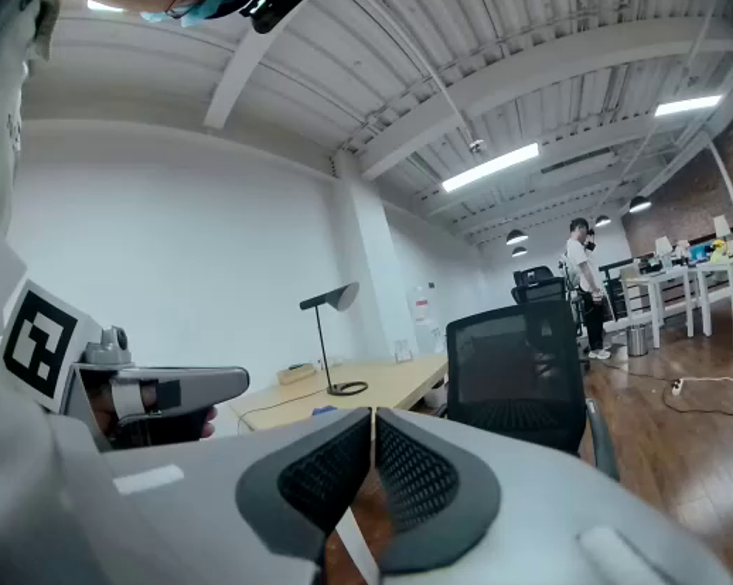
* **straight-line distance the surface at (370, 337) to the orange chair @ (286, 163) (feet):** no orange chair visible
